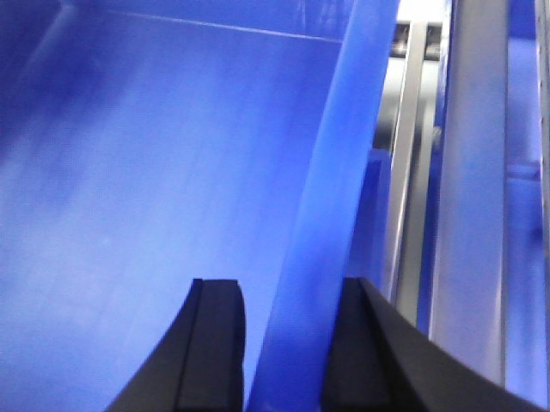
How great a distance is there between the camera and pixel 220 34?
1.135 ft

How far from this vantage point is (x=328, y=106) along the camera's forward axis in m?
0.15

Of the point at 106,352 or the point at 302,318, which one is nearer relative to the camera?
the point at 302,318

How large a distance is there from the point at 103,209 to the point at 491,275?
23.7 centimetres

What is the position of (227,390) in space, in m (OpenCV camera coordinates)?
(-0.008, 0.033, 0.072)

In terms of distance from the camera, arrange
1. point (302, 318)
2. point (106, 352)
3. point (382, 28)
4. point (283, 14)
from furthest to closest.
point (283, 14) → point (106, 352) → point (382, 28) → point (302, 318)

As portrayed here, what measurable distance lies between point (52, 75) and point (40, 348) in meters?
0.21

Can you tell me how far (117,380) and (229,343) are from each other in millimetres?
194

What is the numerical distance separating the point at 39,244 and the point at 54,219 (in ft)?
0.06

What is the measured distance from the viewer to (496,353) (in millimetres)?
218

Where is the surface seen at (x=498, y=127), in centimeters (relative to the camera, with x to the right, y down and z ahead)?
(14.1, -4.2, 27.1)

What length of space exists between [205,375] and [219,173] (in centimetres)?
21.9

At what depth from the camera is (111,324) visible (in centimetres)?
26.1

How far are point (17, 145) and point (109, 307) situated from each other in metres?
0.15

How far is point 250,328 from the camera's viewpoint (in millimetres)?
269

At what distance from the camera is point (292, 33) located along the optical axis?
13.32 inches

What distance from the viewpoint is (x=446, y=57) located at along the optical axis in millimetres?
308

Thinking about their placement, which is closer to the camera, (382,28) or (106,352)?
(382,28)

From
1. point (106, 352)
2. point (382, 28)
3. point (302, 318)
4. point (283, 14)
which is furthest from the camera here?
point (283, 14)

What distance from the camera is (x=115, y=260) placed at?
268 mm

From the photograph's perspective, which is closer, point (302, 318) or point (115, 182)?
point (302, 318)

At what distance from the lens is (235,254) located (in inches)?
10.60

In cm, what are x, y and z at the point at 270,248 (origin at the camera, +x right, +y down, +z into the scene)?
(-0.3, 3.6, 27.8)
